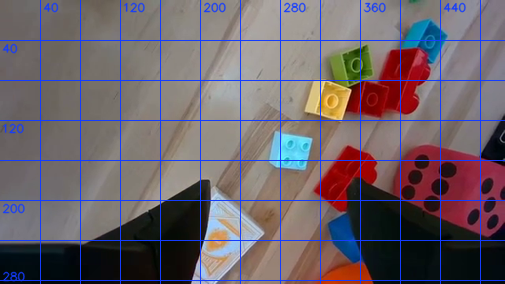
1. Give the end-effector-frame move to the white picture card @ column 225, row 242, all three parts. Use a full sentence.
To bring the fingertips to the white picture card @ column 225, row 242, the gripper must move 4 cm left, 11 cm down and 9 cm forward.
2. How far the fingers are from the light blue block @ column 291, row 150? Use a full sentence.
From the end effector fingertips to the light blue block @ column 291, row 150 it is 13 cm.
